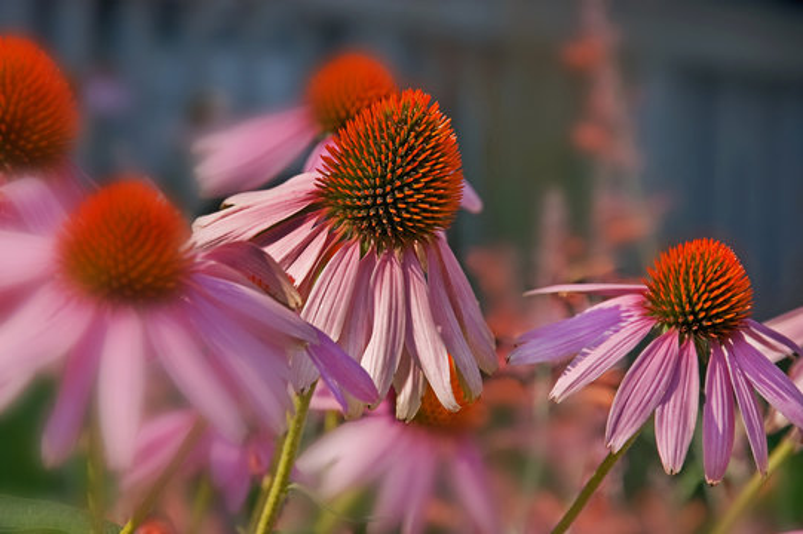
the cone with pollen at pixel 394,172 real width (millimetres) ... 31
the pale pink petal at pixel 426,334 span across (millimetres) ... 7
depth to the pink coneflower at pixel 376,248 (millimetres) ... 400
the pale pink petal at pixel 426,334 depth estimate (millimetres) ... 370
